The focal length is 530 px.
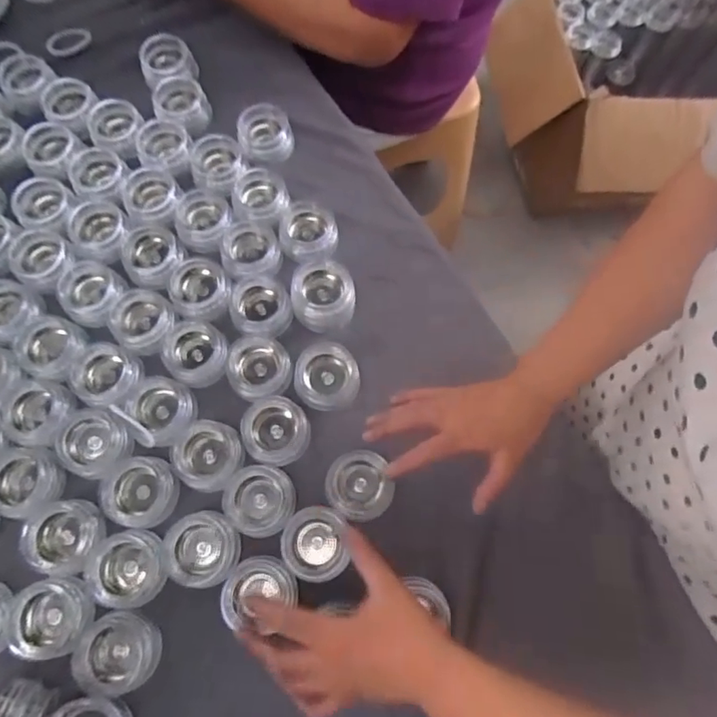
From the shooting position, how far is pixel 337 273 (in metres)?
0.537

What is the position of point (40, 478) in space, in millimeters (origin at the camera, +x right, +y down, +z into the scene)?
(-299, 113, 494)

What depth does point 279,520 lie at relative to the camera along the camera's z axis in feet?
1.604

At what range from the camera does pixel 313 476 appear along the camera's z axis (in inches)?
20.00

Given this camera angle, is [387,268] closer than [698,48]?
Yes

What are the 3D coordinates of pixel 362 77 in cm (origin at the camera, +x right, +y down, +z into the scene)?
(0.6, -38.6, 72.3)

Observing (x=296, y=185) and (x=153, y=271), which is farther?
(x=296, y=185)

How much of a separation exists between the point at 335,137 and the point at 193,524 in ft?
1.488

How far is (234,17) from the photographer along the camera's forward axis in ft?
2.236

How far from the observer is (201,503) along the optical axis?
19.98 inches

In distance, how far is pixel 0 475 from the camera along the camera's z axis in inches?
18.82

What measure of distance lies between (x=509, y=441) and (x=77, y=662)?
39.3 cm

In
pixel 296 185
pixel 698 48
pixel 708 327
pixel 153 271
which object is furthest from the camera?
pixel 698 48

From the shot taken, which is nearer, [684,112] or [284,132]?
[284,132]

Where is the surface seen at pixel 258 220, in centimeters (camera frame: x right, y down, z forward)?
(-10.7, -14.7, 55.9)

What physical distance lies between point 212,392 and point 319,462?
12.8 centimetres

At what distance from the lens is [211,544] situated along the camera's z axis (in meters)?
0.473

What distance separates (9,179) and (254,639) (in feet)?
1.880

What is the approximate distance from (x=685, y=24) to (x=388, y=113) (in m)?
0.836

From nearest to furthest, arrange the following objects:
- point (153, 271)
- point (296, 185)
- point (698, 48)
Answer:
point (153, 271)
point (296, 185)
point (698, 48)

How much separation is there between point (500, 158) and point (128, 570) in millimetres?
1146

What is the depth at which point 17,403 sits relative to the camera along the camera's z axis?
19.62 inches

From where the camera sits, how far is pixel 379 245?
0.572 metres
